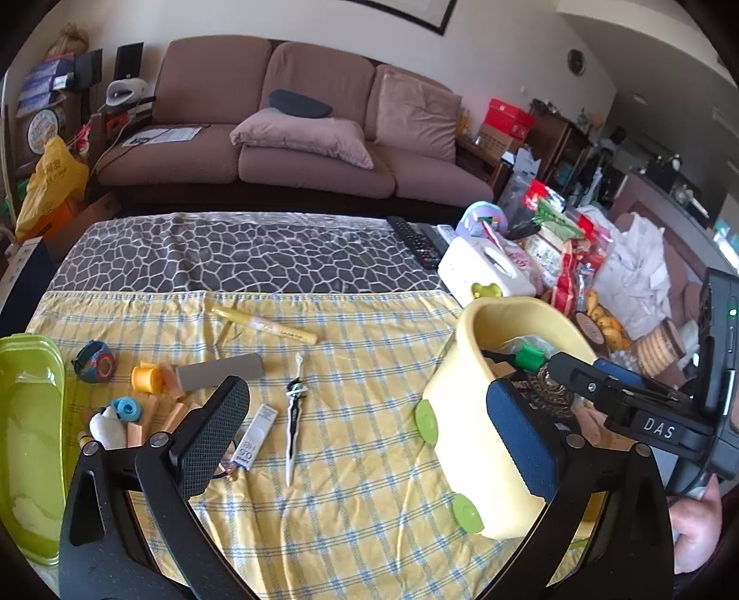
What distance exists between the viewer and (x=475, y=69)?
151.9 centimetres

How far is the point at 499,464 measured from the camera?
183mm

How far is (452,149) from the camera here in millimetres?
1521

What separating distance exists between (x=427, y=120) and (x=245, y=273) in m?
1.499

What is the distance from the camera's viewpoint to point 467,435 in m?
0.226

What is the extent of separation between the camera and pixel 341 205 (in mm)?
1085

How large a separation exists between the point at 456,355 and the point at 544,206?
59.4 centimetres

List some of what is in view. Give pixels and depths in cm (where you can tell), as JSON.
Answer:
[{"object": "dagger-shaped opener", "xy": [294, 416], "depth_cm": 28.3}, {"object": "tub", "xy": [467, 416], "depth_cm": 22.7}, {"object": "yellow pen", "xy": [266, 326], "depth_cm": 34.8}, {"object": "green tray", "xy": [28, 416]}, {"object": "white eraser pack", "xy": [255, 436], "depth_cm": 24.6}, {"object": "grey block", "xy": [220, 369], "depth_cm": 27.3}]

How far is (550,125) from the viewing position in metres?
1.719

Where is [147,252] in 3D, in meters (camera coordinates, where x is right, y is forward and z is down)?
(-0.379, 0.382, -0.078)

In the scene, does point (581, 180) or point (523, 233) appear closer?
point (523, 233)

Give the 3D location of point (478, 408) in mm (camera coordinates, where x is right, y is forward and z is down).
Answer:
(92, 211, 91)

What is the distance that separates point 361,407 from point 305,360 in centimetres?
9.0

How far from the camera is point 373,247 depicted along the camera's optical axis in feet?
1.912

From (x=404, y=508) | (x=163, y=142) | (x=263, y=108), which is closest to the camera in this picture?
(x=404, y=508)

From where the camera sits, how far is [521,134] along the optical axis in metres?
1.707

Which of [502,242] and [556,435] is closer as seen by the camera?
[556,435]

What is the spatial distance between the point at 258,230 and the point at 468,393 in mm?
467
